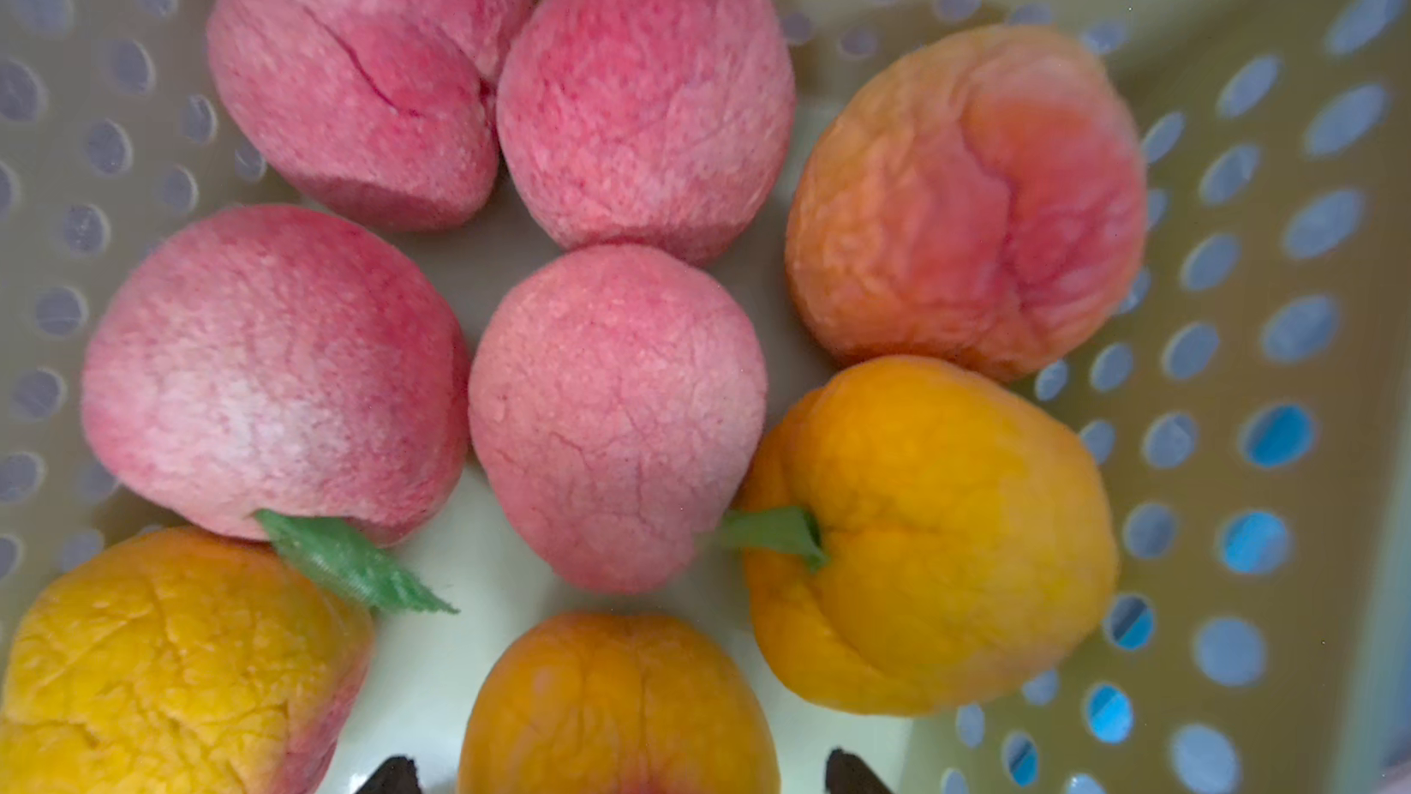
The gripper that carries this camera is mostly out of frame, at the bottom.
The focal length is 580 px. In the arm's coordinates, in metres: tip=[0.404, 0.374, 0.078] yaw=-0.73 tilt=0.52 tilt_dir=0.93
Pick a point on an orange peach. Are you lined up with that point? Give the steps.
Orange peach: at (607, 698)
Where the gripper would land: (625, 789)
Offset right in the image ≈ -0.004 m
Offset up in the image ≈ 0.012 m
Image right, in the arm's axes = (cos(yaw), sin(yaw)) = (cos(-0.73), sin(-0.73)) = (0.745, -0.667)
Image up, in the arm's axes = (-sin(yaw), cos(yaw)) = (0.667, 0.745)
Move = offset right * image right + offset up * image up = -0.004 * (0.745, -0.667) + 0.012 * (0.667, 0.745) = (0.005, 0.012) m
Goal = tip + move = (0.404, 0.374) + (0.005, 0.012) = (0.409, 0.386) m
Distance to move = sqrt(0.005^2 + 0.012^2) = 0.013 m
Lined up (within 0.02 m)? 0.013 < 0.02, so yes
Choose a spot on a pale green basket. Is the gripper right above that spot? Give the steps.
Pale green basket: at (1240, 404)
Where the gripper would land: (625, 789)
Offset right in the image ≈ 0.092 m
Offset up in the image ≈ 0.059 m
Image right, in the arm's axes = (cos(yaw), sin(yaw)) = (cos(-0.73), sin(-0.73)) = (0.745, -0.667)
Image up, in the arm's axes = (-sin(yaw), cos(yaw)) = (0.667, 0.745)
Move = offset right * image right + offset up * image up = 0.092 * (0.745, -0.667) + 0.059 * (0.667, 0.745) = (0.108, -0.017) m
Goal = tip + move = (0.404, 0.374) + (0.108, -0.017) = (0.512, 0.357) m
Distance to move = sqrt(0.108^2 + (-0.017)^2) = 0.109 m
Lined up (within 0.02 m)? 0.109 >= 0.02, so no
